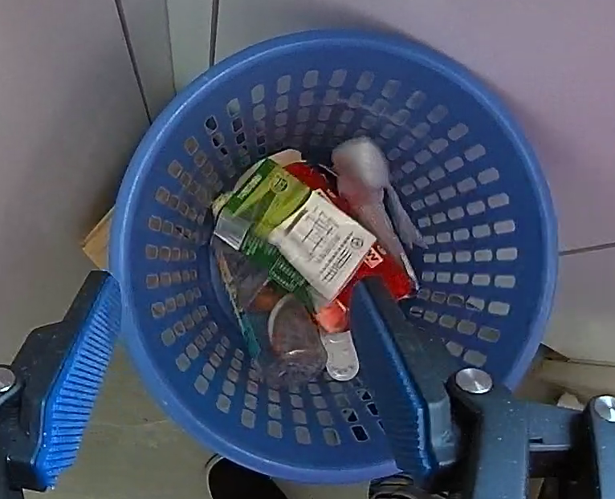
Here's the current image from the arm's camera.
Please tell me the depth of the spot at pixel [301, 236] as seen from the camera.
38.0 cm.
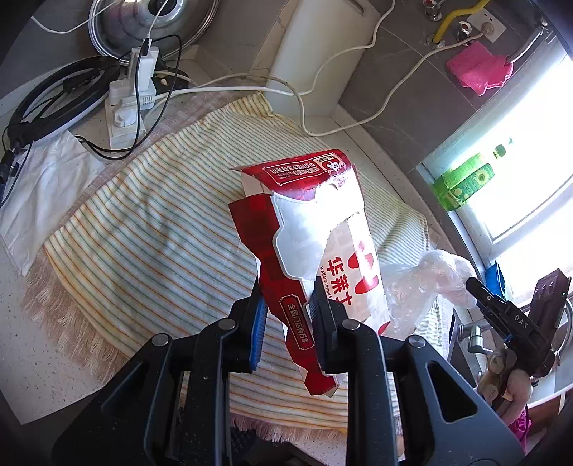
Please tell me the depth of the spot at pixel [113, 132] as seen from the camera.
20.3 cm.
